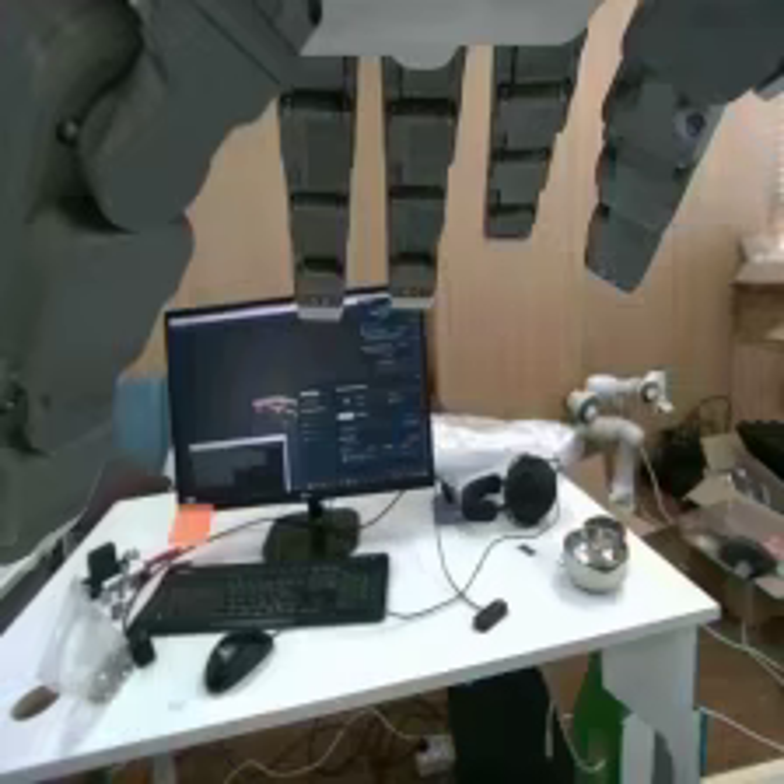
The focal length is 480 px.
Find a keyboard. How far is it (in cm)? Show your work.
Position in the image: (271, 596)
Edges: (147, 604), (388, 587)
Size in pixels = √((388 - 147)² + (604 - 587)²) = 242 px
Actual size ≈ 43.8 cm
Distance from the camera = focal length × actual size / size in pixels = 480 × 43.8 / 242 = 86.9 cm
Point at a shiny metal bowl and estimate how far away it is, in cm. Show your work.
Position in the image: (596, 558)
Edges: (561, 554), (628, 554)
Size in pixels = 628 - 561 = 67 px
Actual size ≈ 11.4 cm
Distance from the camera = focal length × actual size / size in pixels = 480 × 11.4 / 67 = 81.7 cm
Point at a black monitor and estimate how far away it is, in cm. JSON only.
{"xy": [264, 404], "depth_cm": 99.5}
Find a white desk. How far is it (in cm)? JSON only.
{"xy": [456, 663], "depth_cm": 70.0}
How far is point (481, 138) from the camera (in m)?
2.526
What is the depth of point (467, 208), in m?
2.546
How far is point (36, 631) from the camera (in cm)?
83.8
